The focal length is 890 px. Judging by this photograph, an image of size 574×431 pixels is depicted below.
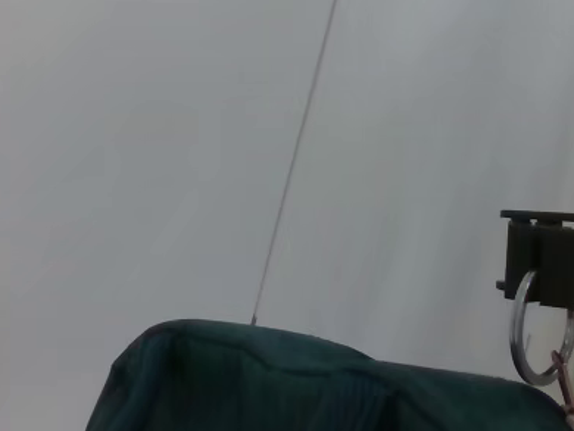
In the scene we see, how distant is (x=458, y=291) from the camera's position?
98.7cm

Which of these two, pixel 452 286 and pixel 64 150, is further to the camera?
pixel 452 286

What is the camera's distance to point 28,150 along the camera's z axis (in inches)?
17.66

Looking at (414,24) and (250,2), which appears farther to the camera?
(414,24)

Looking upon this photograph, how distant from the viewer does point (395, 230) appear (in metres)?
0.818

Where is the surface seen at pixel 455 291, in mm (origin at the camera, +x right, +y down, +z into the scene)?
(184, 84, 983)

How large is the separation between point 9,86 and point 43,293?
116 millimetres

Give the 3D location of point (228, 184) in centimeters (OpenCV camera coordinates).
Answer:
(-3.9, -2.1, 59.2)

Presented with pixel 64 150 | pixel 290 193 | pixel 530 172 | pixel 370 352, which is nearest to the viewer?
pixel 64 150

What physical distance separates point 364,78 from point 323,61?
0.065m

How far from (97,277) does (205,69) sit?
0.462 ft

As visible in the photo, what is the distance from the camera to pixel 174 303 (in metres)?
0.577

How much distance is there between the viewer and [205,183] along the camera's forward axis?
57.1cm

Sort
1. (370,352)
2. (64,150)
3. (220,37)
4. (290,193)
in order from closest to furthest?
(64,150), (220,37), (290,193), (370,352)

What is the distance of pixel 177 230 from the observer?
1.839 feet

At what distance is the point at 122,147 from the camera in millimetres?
503

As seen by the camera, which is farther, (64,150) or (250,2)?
(250,2)

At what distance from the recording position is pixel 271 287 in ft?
2.190

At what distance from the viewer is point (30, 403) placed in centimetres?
49.4

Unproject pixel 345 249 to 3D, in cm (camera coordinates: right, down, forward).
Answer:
(4.9, 2.8, 74.9)

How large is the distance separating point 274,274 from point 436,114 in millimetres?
261

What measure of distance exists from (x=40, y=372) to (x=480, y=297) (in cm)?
66.2

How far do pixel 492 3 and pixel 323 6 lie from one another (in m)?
0.303
